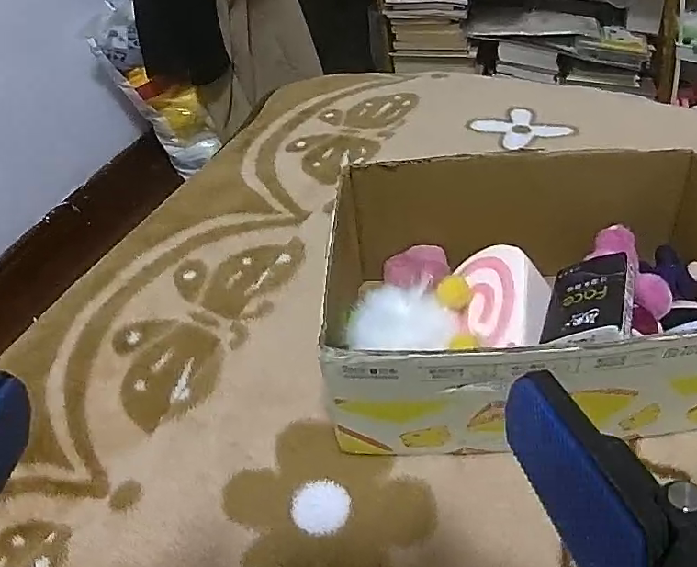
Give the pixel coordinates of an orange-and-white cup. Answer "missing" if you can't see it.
missing
Give the pixel coordinates of a dark purple plush. Answer "missing" if you can't see it.
681,277
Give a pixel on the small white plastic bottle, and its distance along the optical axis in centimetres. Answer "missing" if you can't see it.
missing
Give the pixel coordinates of the pink swirl roll cushion. Answer "missing" if you can't see it.
502,298
Locate an open cardboard box with one point. Answer "missing" if you can't see it.
445,397
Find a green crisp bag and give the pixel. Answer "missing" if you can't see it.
missing
